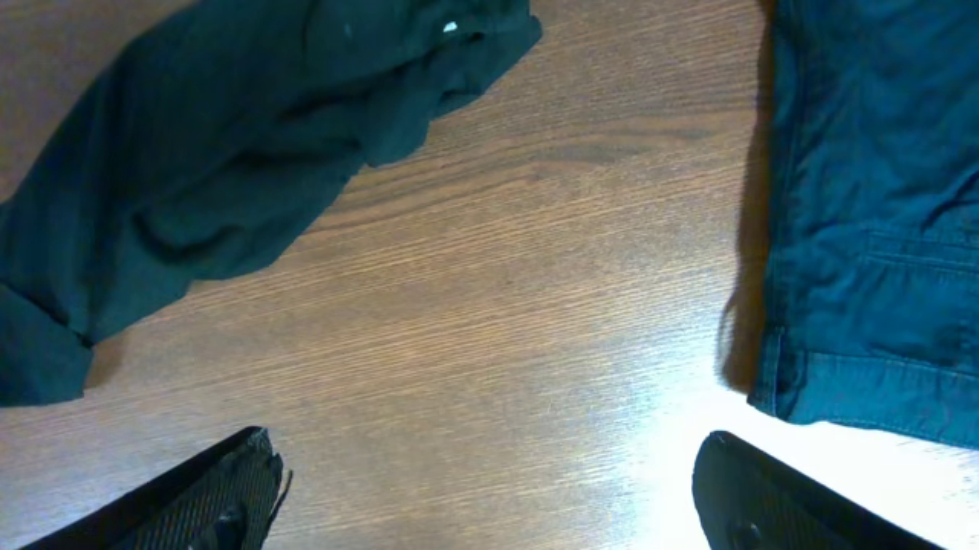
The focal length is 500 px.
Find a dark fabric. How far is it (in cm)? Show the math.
Position in the image: (269, 93)
Edge pixels: (135, 40), (293, 239)
Span in the image = √((293 - 135)² + (239 - 40)²) = 254 px
Real span ≈ 14.7 cm
Distance = focal length × real span / span in the image = 500 × 14.7 / 254 = 28.9 cm
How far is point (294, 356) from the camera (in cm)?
30.0
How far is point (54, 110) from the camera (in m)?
0.299
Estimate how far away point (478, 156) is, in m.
0.288
